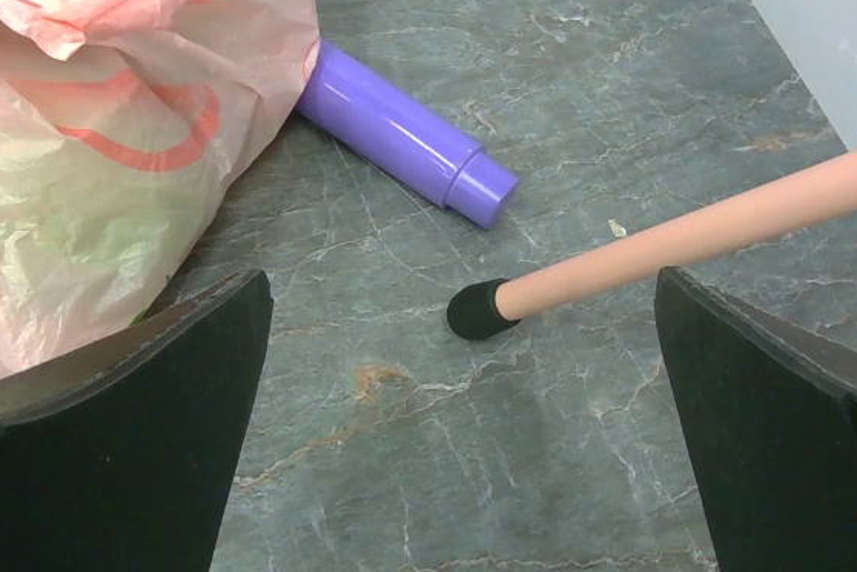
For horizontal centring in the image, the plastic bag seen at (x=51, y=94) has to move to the right.
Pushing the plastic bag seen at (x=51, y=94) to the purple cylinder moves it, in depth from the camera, farther
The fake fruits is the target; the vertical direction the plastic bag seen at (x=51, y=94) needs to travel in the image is down.
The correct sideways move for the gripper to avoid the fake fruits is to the right.
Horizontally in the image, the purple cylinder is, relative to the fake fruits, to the right.
